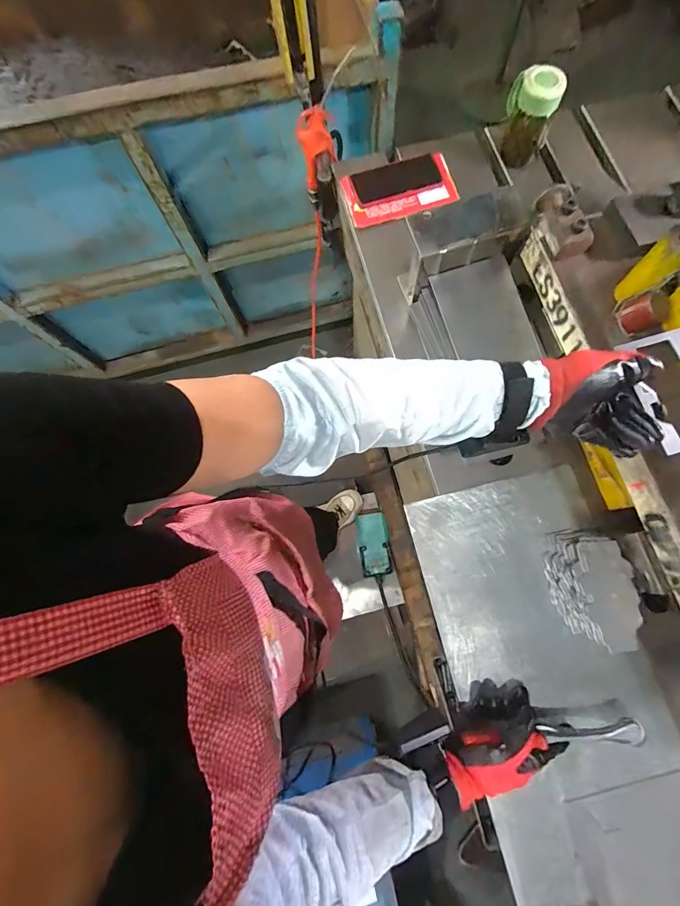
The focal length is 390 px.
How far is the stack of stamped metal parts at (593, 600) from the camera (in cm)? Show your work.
Edge pixels: (609, 537), (609, 652)
Real size ≈ 15.1 cm
Size in the image = 652 - 537 = 115 px
Depth = focal length · real size / size in the image = 390 · 15.1 / 115 = 51.2 cm
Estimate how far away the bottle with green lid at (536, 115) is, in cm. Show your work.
Edge pixels: (552, 65), (507, 167)
Real size ≈ 19.1 cm
Size in the image = √((552 - 507)² + (167 - 65)²) = 111 px
Depth = focal length · real size / size in the image = 390 · 19.1 / 111 = 67.1 cm
